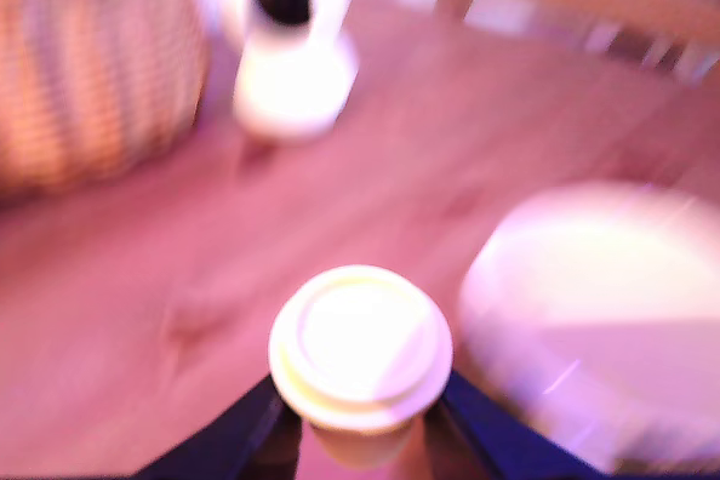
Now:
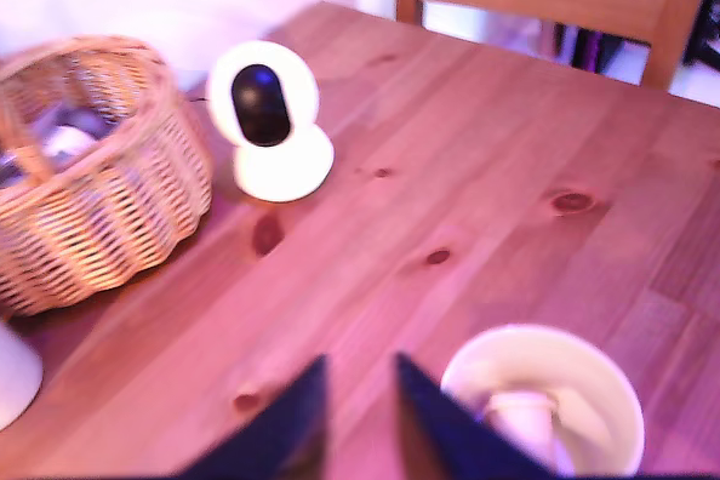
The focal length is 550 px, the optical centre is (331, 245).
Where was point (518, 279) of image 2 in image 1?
hidden
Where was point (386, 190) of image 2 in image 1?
[401, 146]
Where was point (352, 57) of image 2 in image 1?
[380, 36]
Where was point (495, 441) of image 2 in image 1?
on the gripper
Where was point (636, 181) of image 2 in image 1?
[699, 169]
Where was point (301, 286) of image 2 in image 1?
[284, 221]
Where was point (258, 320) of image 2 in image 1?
[224, 247]
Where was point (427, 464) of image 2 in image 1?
on the gripper
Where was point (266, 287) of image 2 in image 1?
[241, 217]
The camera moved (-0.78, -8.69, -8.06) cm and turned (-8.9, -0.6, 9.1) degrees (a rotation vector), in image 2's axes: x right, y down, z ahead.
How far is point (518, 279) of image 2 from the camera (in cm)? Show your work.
Match in image 1: hidden, so can't triangulate
Depth ≈ 36.6 cm
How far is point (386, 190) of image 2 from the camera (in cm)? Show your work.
Match in image 1: (401, 146)
Lens distortion: small
Without the rotation = (401, 146) rotated by (8.9, 0.6, -9.1) degrees = (386, 44)
Parallax in y = 44 − 190 = -146 px
Pixels from centre = 44 − 245 = -201 px
Depth = (focal length × move down − pixels from centre × move ahead) / parallax = (550 × (-8.69) − (-201) × (-8.06)) / (-146) = (-4779.5 − 1620.06) / (-146) = -6399.56 / (-146) = 43.8 cm
